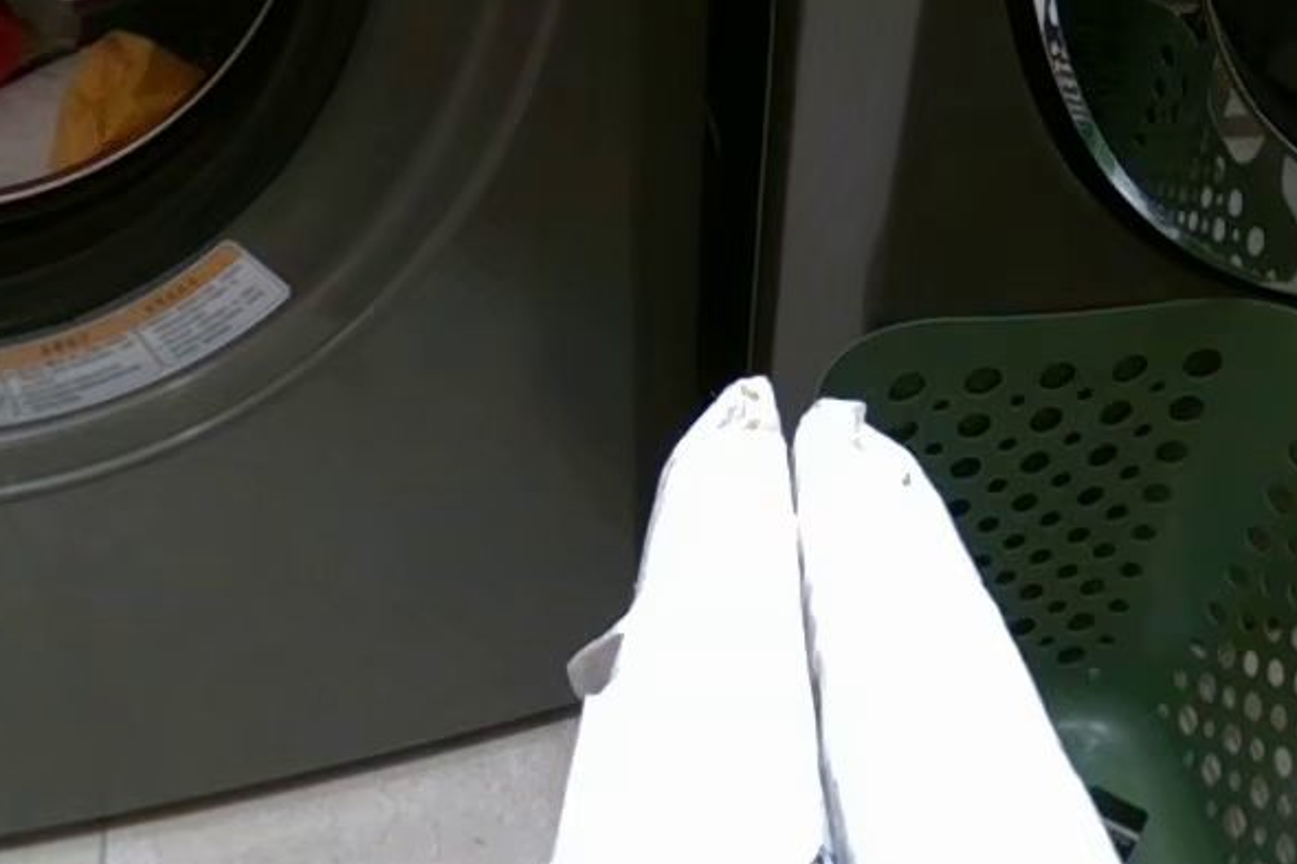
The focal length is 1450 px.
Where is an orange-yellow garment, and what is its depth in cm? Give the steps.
Location: (132, 84)
Edge pixels: (51, 148), (163, 49)
Size in pixels = sqrt((163 - 51)^2 + (148 - 49)^2) = 149 px
True size: about 7.5 cm
Depth = focal length * true size / size in pixels = 1450 * 7.5 / 149 = 73.0 cm
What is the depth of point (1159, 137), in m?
0.634
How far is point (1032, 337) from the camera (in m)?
0.709
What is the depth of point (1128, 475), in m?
0.788
